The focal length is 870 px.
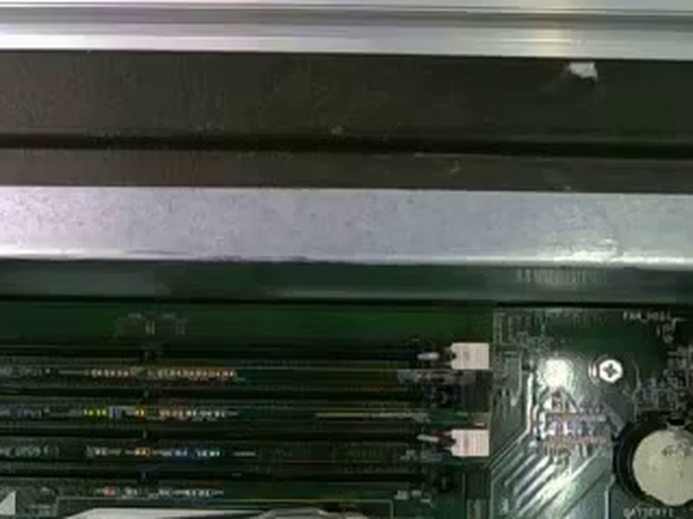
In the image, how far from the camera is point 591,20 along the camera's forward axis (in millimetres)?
242

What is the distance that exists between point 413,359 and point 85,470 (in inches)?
3.46

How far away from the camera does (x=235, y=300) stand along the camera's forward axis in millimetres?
215

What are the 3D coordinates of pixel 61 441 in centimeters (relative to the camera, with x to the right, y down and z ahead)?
(-7.2, 4.6, 21.0)

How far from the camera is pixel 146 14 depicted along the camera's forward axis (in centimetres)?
22.8

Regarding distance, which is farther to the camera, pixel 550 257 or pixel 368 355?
pixel 368 355

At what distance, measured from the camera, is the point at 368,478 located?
8.56 inches

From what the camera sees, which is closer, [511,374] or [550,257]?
[550,257]

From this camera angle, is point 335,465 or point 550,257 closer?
point 550,257

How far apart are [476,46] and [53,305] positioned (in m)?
0.131

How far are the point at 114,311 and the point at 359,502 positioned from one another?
0.259ft

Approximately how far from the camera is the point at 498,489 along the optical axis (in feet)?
0.731

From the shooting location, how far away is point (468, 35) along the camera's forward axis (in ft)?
0.781

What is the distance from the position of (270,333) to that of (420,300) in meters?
0.039

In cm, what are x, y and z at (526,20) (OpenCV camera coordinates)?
(4.8, -6.4, 24.0)

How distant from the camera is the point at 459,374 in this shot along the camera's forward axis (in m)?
0.223

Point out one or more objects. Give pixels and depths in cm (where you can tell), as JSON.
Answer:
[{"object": "case wall", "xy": [259, 64]}, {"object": "coin battery", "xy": [665, 465], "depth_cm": 22.3}]

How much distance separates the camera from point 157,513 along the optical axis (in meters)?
0.211
